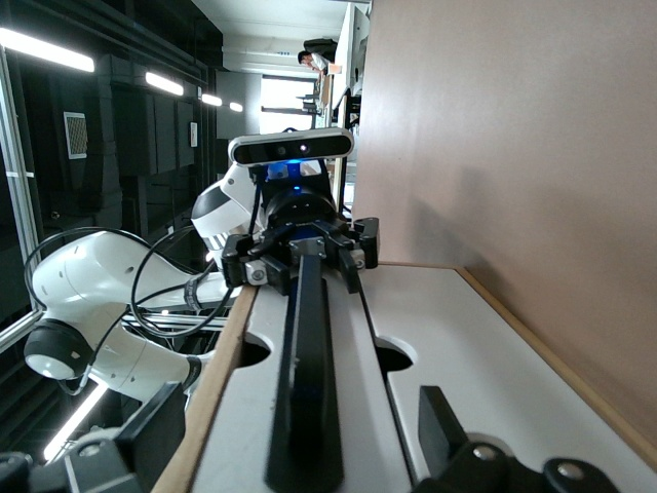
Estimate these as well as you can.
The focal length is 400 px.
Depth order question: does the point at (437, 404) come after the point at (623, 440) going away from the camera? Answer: no
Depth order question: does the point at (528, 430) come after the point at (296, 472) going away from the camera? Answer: yes
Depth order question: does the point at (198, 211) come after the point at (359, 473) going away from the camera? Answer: yes
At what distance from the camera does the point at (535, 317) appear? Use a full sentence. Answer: The estimated depth of the point at (535, 317) from the camera is 10.6 inches.
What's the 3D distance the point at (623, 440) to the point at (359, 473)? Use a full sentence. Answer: The straight-line distance between the point at (623, 440) and the point at (359, 473) is 4.9 inches.
